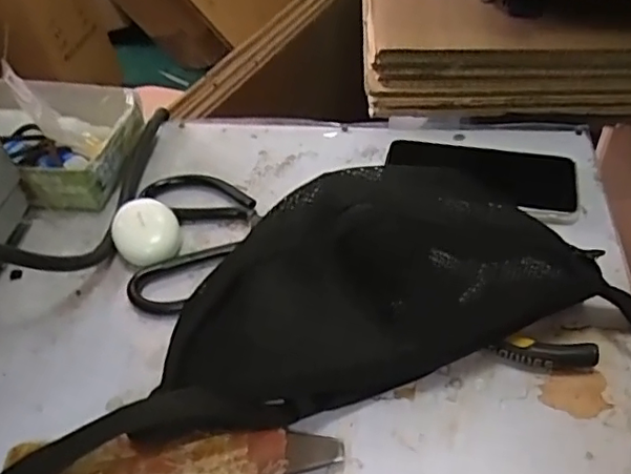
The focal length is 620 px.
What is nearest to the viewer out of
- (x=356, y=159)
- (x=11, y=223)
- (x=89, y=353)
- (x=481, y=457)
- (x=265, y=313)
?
(x=481, y=457)

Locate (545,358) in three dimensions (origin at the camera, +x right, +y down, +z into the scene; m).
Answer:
(0.147, 0.078, 0.373)

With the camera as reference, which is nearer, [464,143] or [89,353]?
[89,353]

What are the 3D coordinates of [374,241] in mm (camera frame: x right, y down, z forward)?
(37, 3, 374)

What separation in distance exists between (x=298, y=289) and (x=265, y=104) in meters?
0.724

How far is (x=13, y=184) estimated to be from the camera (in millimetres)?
501

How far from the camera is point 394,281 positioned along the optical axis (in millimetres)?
378

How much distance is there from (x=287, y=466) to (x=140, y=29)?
2.158 meters

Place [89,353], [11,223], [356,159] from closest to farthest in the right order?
1. [89,353]
2. [11,223]
3. [356,159]

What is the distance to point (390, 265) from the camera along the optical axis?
1.236ft

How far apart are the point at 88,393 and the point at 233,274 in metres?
0.124

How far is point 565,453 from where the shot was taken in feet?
1.113

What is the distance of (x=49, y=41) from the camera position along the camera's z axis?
184.9 centimetres

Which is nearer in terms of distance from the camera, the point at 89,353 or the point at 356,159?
the point at 89,353

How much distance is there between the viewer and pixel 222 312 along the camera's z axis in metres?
0.378

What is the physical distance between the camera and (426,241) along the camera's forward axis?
0.372m

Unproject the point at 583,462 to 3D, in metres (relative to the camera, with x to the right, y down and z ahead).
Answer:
(0.156, 0.131, 0.333)

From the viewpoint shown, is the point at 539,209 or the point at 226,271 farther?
the point at 539,209

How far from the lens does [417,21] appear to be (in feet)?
1.942

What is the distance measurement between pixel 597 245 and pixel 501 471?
0.690 feet

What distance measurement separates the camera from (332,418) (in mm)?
373

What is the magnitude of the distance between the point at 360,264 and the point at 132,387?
16.6 cm

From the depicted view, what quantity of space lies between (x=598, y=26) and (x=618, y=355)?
0.980 ft
